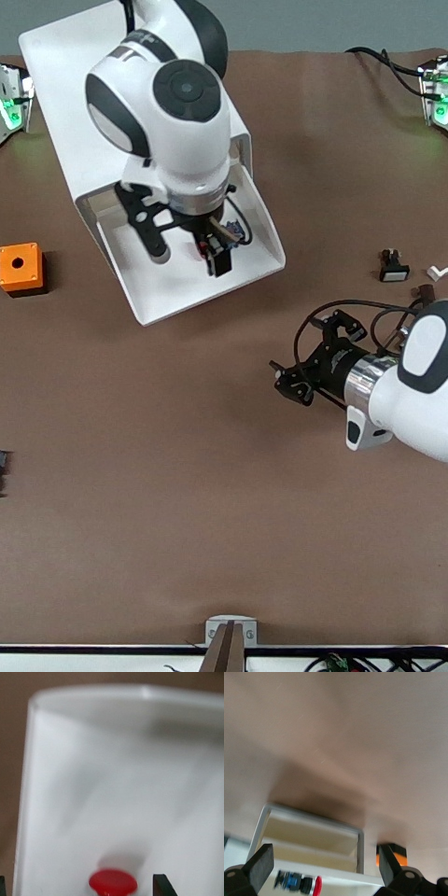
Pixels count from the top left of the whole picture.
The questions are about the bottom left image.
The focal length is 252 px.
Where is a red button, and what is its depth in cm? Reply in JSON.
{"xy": [112, 891], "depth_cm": 23.9}
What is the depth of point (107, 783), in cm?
25.2
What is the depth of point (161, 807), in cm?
26.3
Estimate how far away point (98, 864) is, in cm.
26.4
